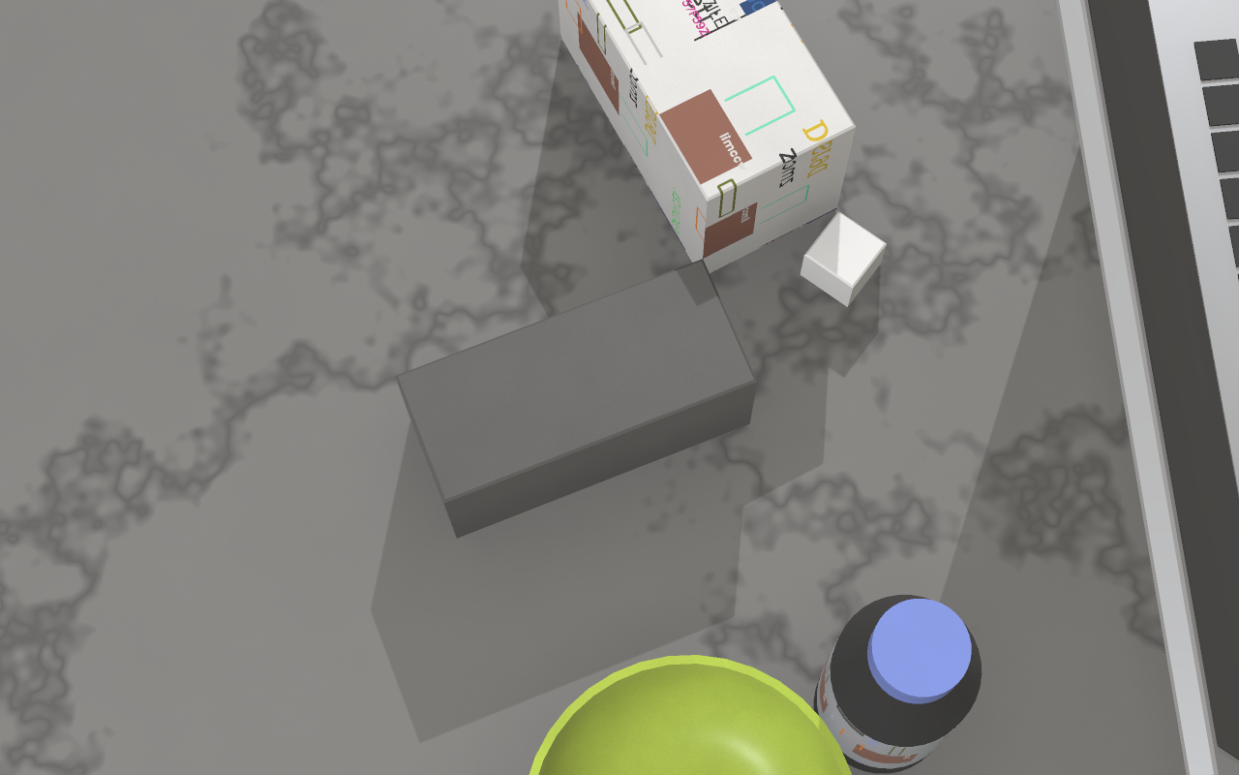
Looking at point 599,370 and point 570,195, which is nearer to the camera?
point 599,370

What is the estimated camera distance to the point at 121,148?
0.809 meters

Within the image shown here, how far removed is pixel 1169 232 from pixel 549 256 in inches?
9.04

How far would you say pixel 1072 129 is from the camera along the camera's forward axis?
80.8 centimetres

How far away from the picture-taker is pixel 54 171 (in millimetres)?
806

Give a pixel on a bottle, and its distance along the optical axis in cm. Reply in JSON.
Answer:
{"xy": [897, 682], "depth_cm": 63.0}

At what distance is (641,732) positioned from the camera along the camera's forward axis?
2.401ft

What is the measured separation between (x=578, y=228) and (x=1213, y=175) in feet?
0.785

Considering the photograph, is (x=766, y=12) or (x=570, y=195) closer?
(x=766, y=12)

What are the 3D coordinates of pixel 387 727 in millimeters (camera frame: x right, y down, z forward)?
(-82, 120, 741)

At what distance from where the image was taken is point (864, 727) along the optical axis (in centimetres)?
66.1

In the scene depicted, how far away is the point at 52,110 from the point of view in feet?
2.671

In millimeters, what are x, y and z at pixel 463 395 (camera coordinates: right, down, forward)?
(-54, 3, 722)

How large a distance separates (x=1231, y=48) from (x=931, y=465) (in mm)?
201

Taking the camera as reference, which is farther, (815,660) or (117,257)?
(117,257)

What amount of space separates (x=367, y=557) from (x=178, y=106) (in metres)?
0.196

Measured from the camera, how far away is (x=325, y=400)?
77.8 centimetres

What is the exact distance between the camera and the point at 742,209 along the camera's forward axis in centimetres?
74.5
